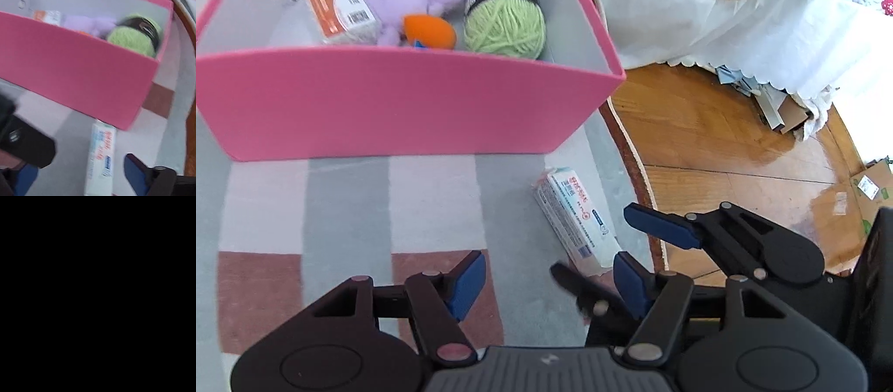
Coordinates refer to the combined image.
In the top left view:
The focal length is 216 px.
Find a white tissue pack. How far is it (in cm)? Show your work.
Position in the image: (101, 167)
Endpoints: (87, 167), (113, 170)
Size in pixels = √((113 - 87)² + (170 - 167)²) = 26 px
Real size ≈ 2.3 cm
Depth = focal length · real size / size in pixels = 216 · 2.3 / 26 = 19.1 cm
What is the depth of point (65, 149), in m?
0.237
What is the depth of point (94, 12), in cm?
37.9
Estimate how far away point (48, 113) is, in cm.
26.8
